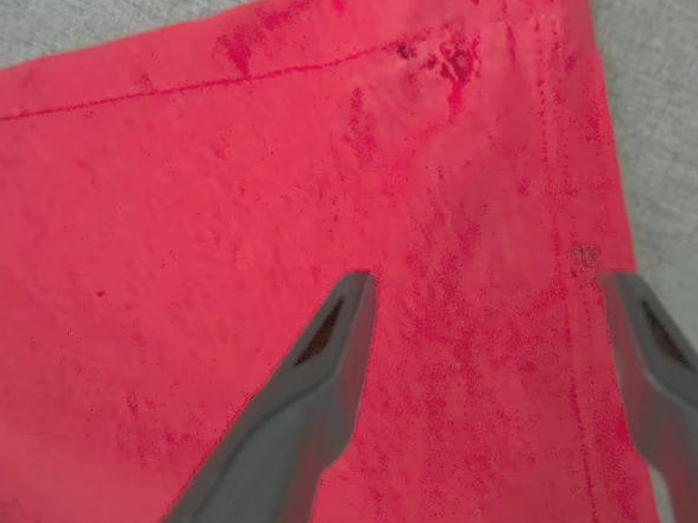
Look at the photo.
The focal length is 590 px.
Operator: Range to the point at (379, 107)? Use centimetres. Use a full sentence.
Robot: Seen from the camera, the point at (379, 107) lies at a depth of 14.4cm.
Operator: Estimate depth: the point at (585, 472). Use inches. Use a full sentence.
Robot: Measured from the camera, the point at (585, 472) is 5.9in away.
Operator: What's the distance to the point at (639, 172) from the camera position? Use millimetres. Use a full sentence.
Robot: Measured from the camera, the point at (639, 172) is 136mm away.
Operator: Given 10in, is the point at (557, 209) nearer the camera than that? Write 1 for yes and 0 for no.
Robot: 1
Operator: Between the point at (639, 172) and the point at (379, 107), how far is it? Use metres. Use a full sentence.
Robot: Measured point to point, the point at (379, 107) and the point at (639, 172) are 0.068m apart.
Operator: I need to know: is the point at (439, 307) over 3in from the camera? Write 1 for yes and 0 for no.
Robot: 1
